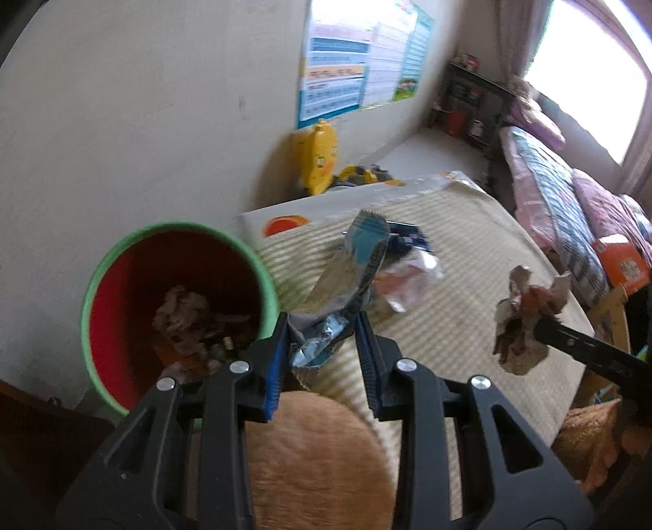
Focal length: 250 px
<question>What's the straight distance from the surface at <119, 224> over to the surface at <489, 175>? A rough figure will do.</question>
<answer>79 in</answer>
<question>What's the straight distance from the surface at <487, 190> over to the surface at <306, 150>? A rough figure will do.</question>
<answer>50 in</answer>
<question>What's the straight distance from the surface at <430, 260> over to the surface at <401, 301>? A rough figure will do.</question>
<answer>3 in</answer>
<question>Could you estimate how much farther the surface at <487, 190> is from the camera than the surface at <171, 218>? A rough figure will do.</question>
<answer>33 in</answer>
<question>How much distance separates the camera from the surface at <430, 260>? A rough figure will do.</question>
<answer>12 in</answer>
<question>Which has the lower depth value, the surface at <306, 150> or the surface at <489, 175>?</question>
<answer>the surface at <306, 150></answer>
